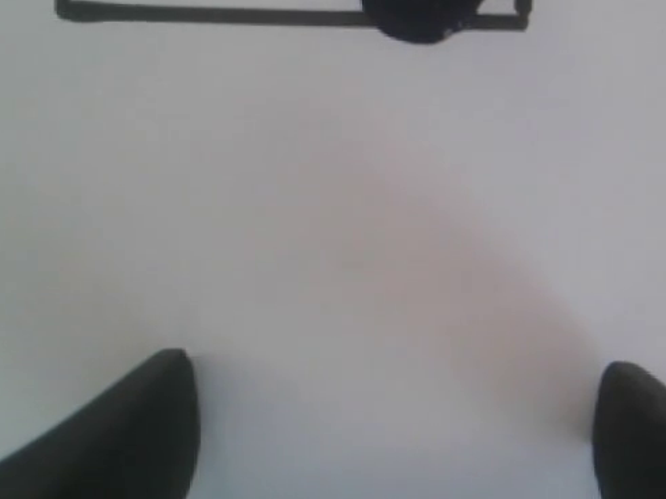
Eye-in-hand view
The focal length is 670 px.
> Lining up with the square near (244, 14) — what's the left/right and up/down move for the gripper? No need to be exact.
Shift 3 cm to the left and 7 cm up.
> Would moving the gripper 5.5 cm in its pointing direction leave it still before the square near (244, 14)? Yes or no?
no
